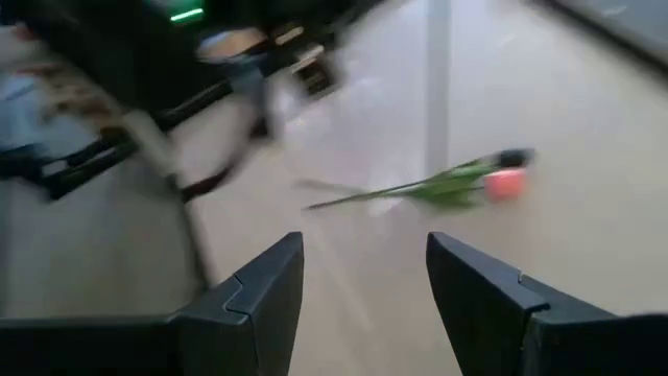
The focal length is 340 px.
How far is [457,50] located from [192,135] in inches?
21.15

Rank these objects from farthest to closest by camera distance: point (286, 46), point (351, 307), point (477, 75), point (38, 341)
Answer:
point (477, 75) > point (351, 307) > point (286, 46) > point (38, 341)

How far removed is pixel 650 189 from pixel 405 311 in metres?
0.347

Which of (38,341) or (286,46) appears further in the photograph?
(286,46)

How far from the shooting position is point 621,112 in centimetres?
47.9

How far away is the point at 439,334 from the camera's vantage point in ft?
1.375

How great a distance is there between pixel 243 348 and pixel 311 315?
17.47 inches

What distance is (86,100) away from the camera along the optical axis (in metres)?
1.369

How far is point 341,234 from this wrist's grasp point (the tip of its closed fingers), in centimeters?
40.5

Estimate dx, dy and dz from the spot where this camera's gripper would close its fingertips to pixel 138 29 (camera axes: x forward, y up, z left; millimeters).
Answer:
(61, 99, 113)

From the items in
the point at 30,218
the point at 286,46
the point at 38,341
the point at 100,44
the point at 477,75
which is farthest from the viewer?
the point at 30,218

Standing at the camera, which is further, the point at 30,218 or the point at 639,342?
the point at 30,218

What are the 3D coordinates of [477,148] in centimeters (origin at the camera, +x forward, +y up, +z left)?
(51.2, 5.9, -20.7)

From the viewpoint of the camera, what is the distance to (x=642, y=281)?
15.24 inches

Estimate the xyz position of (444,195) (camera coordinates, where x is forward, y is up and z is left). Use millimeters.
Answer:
(487, -11, -148)

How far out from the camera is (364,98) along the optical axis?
61.2 centimetres

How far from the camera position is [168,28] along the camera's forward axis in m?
0.171

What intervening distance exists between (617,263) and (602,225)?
49 mm

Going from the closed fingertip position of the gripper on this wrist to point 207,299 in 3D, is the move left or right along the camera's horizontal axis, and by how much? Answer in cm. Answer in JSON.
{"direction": "left", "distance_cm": 3.6}

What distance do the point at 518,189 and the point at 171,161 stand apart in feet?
2.014

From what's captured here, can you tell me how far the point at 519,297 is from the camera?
0.214 feet

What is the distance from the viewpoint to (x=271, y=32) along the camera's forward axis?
225 mm

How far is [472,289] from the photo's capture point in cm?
7.7

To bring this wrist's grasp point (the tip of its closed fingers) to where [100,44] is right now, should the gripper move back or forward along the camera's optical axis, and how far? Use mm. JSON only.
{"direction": "forward", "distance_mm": 63}

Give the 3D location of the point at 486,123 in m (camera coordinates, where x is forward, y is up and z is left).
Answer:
(0.526, 0.100, -0.227)

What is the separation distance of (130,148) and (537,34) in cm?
81.1

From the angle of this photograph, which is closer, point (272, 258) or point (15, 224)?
point (272, 258)
